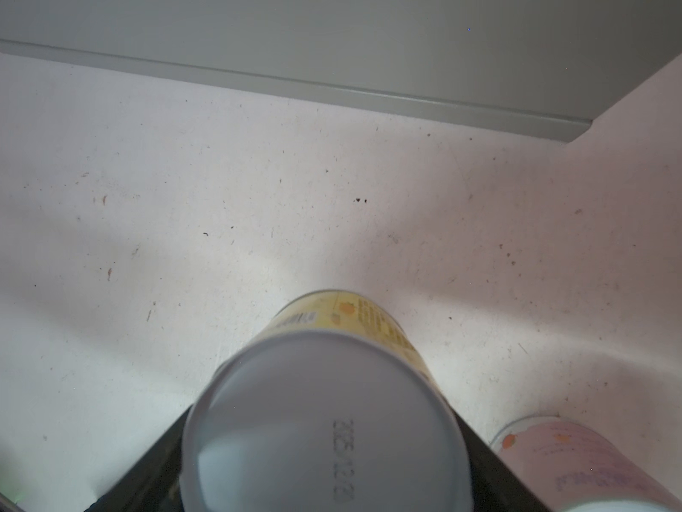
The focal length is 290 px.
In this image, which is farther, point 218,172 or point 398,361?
point 218,172

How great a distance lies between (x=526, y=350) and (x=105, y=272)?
0.330 metres

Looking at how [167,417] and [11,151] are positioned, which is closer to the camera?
[167,417]

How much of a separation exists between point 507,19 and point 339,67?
84 mm

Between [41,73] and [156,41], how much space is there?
204 mm

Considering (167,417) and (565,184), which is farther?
(167,417)

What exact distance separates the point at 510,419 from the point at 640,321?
8.5 cm

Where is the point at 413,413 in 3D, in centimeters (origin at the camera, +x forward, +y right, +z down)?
(7.0, 1.7, 3.5)

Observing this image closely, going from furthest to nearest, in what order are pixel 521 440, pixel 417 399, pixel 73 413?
1. pixel 73 413
2. pixel 521 440
3. pixel 417 399

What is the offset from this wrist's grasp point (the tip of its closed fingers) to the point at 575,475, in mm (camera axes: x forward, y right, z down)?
(32, 104, 34)

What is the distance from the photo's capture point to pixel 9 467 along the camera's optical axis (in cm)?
26.2

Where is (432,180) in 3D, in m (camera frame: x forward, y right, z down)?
(0.191, 0.058, -0.046)

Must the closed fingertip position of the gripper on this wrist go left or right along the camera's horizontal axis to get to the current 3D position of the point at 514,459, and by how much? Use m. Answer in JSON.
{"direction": "right", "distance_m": 0.097}

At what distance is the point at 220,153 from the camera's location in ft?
0.731

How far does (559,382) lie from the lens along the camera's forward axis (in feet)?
0.569

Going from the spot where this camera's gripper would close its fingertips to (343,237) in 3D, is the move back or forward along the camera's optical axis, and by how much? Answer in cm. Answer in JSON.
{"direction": "forward", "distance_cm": 10.7}

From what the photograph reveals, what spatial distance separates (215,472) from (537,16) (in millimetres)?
170

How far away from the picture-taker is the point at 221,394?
2.91 inches

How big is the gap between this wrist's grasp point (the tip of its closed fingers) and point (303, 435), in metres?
0.022

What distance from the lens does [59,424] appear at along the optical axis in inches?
9.82

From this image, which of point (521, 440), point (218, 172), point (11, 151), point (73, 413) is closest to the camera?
point (521, 440)

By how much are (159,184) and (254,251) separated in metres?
0.106

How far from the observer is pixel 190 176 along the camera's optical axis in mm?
228

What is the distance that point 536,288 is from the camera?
0.177m

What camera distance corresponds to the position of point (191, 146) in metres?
0.229

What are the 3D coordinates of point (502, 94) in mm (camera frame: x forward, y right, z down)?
(153, 82, -77)

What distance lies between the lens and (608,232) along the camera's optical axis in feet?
0.563
